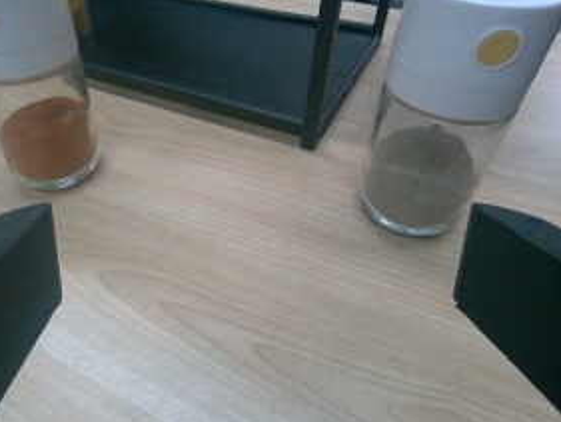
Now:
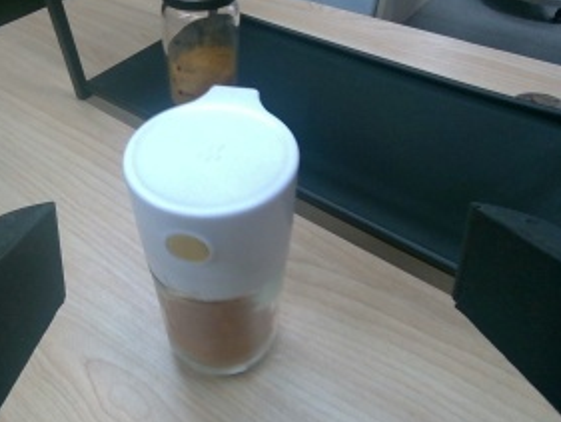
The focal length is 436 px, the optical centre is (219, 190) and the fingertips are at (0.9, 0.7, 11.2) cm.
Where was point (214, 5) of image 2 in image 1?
out of view
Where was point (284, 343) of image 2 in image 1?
[109, 171]
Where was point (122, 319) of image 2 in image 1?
out of view
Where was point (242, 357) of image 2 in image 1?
[68, 166]
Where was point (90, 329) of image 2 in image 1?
out of view
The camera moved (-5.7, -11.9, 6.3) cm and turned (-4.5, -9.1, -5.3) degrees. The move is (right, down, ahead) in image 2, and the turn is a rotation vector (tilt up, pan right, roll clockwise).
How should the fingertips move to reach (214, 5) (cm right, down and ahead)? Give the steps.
In image 1: out of view, so can't triangulate
Depth by eye ≈ 29.8 cm
Right of the camera = (x - centre x) * depth / focal length = (214 - 219) * 29.8 / 436 = -0.3 cm
Down from the camera = (y - centre y) * depth / focal length = (5 - 190) * 29.8 / 436 = -12.6 cm
From the fingertips = (right, down, depth) - fingertips = (-0.3, -12.6, 29.8) - (0.9, 0.7, 11.2) = (-1.2, -13.3, 18.6) cm
Between the fingers? no
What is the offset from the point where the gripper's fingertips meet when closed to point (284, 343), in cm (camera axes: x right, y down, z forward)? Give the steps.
In image 1: (109, 171)
Lens distortion: small
Without the rotation = (109, 171) rotated by (4.5, 9.1, 5.3) degrees = (184, 131)
Parallax in y = 131 - 343 = -212 px
Pixels from centre = 131 - 190 = -59 px
Depth = (focal length * move down - pixels from centre * move ahead) / parallax = (436 * (-11.9) - (-59) * 6.3) / (-212) = (-5188.4 - (-371.7)) / (-212) = -4816.7 / (-212) = 22.7 cm
Right of the camera = (x - centre x) * depth / focal length = (284 - 219) * 22.7 / 436 = 3.4 cm
Down from the camera = (y - centre y) * depth / focal length = (343 - 190) * 22.7 / 436 = 8.0 cm
From the fingertips = (right, down, depth) - fingertips = (3.4, 8.0, 22.7) - (0.9, 0.7, 11.2) = (2.5, 7.3, 11.5) cm
Between the fingers? no
